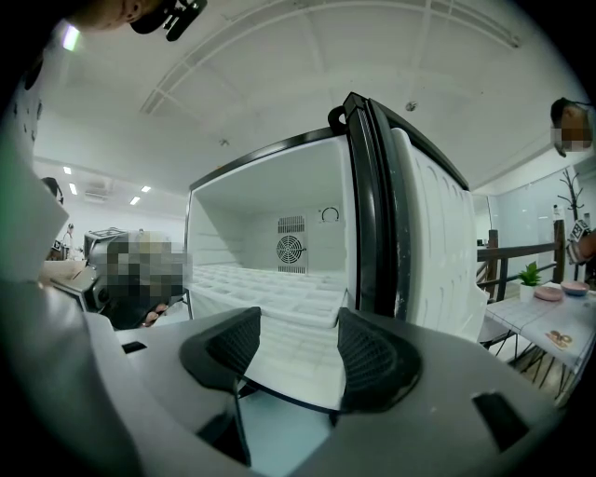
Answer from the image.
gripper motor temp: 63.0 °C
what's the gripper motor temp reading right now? The gripper motor temp reads 63.0 °C.
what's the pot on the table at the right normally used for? It's for holding a plant, like the small green one in it now.
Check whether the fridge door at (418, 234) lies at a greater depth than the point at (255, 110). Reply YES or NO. NO
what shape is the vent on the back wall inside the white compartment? The main vent is round, with slotted strips above and below it.
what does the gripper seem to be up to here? It seems to be working at an open mini fridge, though it isn't clear whether it's putting something in or taking something out.
